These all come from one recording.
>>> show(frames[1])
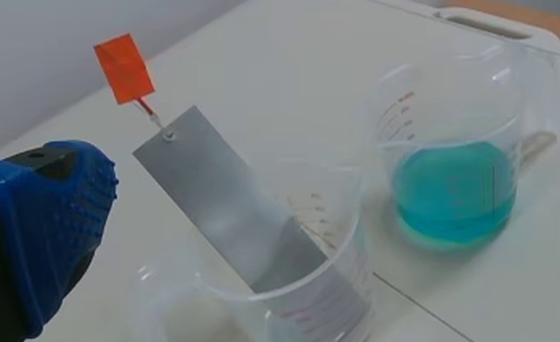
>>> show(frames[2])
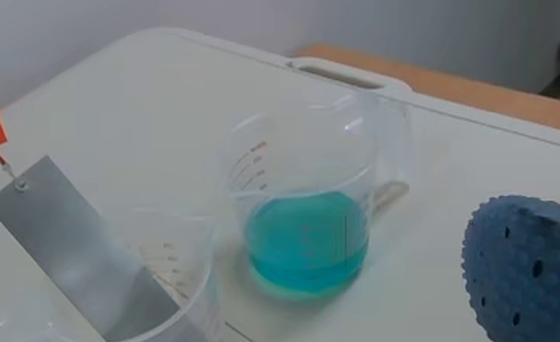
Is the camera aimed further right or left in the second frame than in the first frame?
right
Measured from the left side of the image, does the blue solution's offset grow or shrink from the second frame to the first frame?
grow
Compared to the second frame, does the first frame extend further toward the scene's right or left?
left
